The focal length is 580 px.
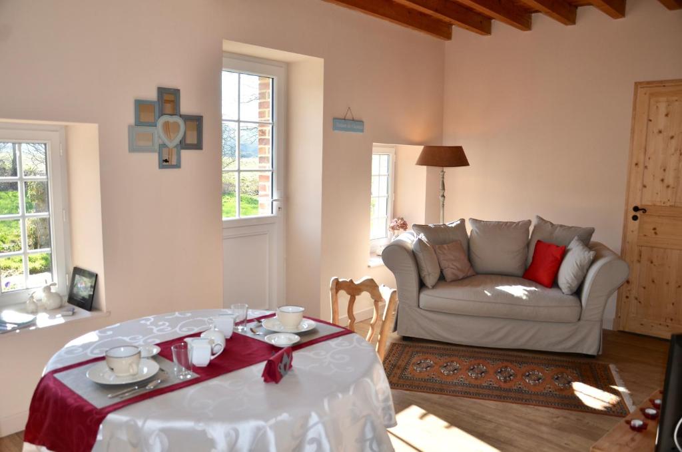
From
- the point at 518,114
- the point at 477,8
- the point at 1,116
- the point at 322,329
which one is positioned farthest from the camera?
the point at 518,114

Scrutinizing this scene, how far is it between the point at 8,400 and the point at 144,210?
1.27 metres

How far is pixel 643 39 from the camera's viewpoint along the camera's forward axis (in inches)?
196

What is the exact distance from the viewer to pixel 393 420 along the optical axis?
2.21 metres

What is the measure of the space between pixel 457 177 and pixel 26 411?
450cm

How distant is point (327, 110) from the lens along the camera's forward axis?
4773 mm

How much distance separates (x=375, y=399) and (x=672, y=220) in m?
3.95

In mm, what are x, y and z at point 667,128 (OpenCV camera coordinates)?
(2717, -810, 4871)

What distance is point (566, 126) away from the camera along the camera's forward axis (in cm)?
545

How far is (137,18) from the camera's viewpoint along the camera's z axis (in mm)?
3434

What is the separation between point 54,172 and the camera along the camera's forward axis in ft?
11.3

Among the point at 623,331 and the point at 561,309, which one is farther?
the point at 623,331

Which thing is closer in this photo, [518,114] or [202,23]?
[202,23]

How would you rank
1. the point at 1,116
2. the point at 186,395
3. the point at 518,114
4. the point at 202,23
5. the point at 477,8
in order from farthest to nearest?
the point at 518,114 > the point at 477,8 > the point at 202,23 > the point at 1,116 > the point at 186,395

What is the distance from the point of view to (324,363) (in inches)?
82.8

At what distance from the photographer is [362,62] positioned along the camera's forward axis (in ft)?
16.7

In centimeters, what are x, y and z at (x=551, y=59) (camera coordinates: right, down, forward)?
(198, -156, 548)

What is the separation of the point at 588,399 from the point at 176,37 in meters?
3.45

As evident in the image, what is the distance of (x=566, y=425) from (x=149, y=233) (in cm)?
273

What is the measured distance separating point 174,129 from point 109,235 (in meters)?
0.78

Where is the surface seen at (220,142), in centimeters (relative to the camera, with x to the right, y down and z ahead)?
(-83, -57, 401)

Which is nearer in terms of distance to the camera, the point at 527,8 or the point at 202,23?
the point at 202,23

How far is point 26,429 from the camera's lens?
77.2 inches
